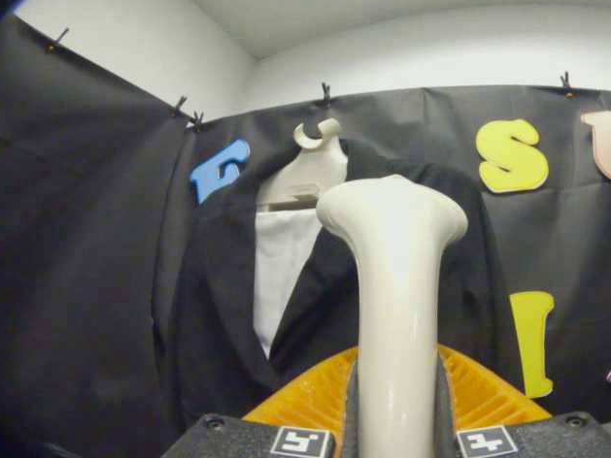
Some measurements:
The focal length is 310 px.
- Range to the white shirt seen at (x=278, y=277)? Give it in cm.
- Its depth is about 34.3 centimetres.
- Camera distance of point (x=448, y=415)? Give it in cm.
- Around 7.5 centimetres.
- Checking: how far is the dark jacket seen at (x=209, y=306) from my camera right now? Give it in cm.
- About 34.7 centimetres from the camera.
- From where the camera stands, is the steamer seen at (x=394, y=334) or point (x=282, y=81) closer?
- The closer one is the steamer seen at (x=394, y=334).
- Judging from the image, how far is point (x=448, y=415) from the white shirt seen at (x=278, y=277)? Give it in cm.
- It comes to 27.7 centimetres.
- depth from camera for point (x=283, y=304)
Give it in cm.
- I'd estimate 32.6 centimetres.
